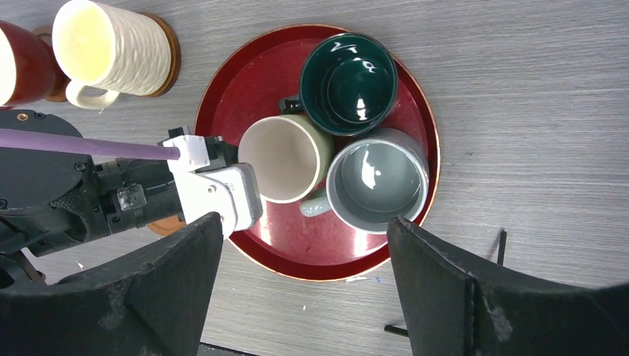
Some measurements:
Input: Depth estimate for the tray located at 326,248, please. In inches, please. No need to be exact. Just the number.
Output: 16
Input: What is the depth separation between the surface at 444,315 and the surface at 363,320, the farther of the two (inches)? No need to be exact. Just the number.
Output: 13
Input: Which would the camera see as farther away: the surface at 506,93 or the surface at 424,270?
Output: surface at 506,93
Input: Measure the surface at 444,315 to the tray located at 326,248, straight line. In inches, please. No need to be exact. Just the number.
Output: 13
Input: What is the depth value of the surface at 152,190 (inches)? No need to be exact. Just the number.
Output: 10
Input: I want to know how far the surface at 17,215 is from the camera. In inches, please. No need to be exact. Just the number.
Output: 7
